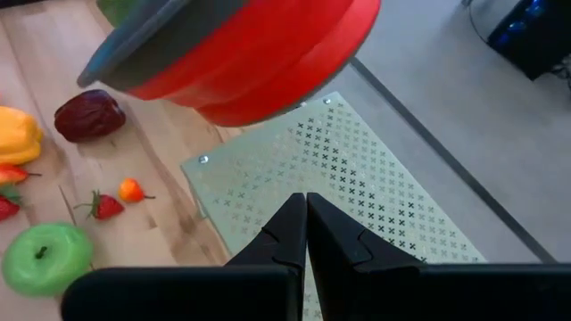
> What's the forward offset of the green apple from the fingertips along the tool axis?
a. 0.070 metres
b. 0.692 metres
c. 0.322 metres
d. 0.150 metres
d. 0.150 metres
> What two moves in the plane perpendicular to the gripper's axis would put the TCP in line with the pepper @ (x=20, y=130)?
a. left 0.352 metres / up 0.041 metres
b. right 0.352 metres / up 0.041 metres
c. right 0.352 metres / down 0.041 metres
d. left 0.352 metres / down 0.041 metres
d. left 0.352 metres / down 0.041 metres
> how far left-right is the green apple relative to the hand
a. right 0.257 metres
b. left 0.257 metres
b. left 0.257 metres
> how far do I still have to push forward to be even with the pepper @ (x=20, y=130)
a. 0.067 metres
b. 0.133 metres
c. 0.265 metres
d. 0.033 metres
c. 0.265 metres
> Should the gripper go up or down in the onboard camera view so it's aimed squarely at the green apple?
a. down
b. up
a. down
